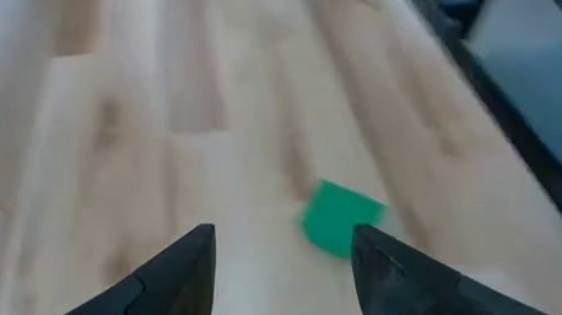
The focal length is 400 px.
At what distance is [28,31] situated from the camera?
32.7cm

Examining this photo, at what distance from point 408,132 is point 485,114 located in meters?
0.062

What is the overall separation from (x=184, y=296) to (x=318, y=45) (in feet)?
0.958

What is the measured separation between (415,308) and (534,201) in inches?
8.43

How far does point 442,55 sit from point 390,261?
0.290 m

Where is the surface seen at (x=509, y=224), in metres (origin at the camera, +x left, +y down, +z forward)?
(-0.131, 0.039, 0.236)

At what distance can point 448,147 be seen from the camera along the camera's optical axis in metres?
0.271

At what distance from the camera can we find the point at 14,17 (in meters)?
0.337

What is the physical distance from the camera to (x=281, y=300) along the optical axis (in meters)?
0.199

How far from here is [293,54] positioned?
0.324 m

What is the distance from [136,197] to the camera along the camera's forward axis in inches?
9.10

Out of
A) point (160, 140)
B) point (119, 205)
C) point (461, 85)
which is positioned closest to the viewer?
point (119, 205)

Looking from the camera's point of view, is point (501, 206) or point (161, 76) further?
point (161, 76)

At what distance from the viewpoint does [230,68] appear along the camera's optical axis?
310mm

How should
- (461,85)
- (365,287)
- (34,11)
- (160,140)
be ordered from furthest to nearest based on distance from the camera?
(34,11), (461,85), (160,140), (365,287)

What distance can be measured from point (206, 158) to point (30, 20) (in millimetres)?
226

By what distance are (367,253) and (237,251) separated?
0.131 m

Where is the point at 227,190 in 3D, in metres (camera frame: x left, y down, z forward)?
(0.033, 0.020, 0.239)

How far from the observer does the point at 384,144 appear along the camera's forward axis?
0.270m

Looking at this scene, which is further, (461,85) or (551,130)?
(461,85)

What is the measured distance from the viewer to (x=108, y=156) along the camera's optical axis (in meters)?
0.249

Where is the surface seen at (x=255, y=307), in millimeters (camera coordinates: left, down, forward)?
(13, 75, 196)

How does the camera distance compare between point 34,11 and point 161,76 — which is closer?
point 161,76
